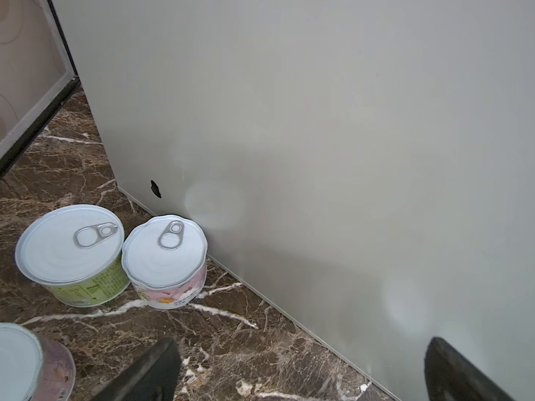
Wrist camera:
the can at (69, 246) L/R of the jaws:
left
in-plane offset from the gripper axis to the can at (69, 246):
left by 8.1 inches, down by 1.5 inches
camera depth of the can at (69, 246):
8.7 inches
